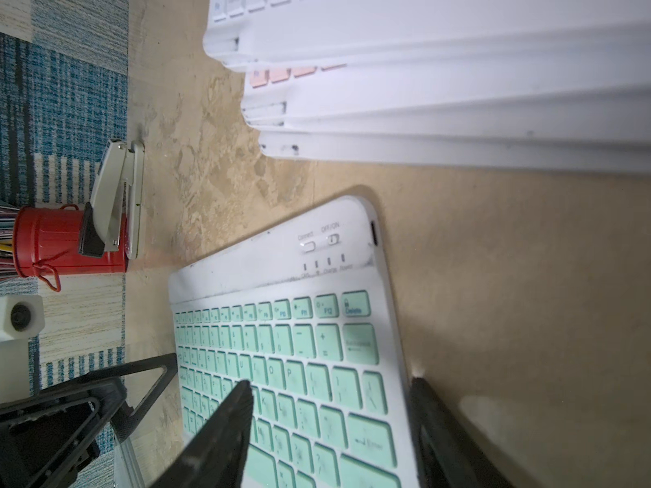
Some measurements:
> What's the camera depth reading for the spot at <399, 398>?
About 0.099 m.
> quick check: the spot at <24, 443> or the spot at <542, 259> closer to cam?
The spot at <542, 259> is the nearer one.
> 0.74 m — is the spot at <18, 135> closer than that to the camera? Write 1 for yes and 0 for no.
1
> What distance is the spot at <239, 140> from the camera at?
That's 0.182 m.
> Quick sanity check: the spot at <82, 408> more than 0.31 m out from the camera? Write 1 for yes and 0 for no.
0
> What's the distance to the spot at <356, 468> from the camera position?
The depth is 0.110 m.
